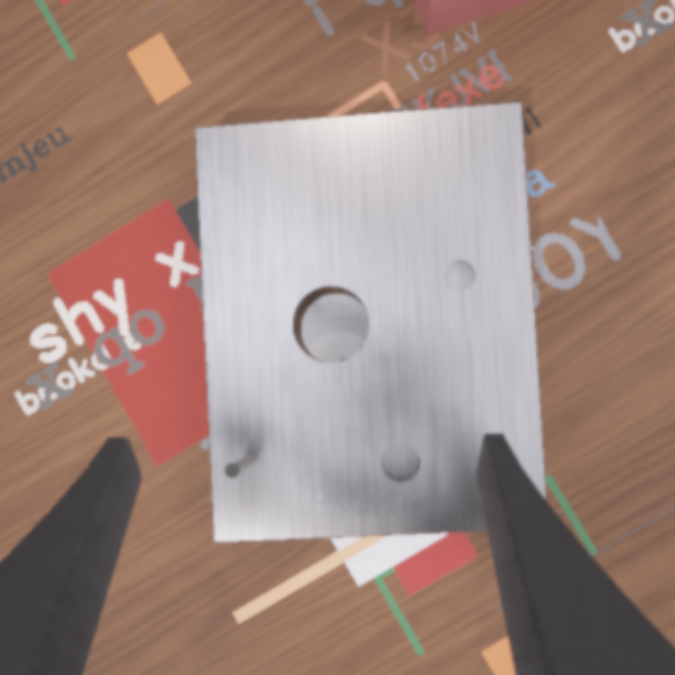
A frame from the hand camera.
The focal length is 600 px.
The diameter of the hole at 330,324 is 1 inch.
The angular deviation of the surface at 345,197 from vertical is 90 deg.
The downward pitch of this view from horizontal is 84 deg.
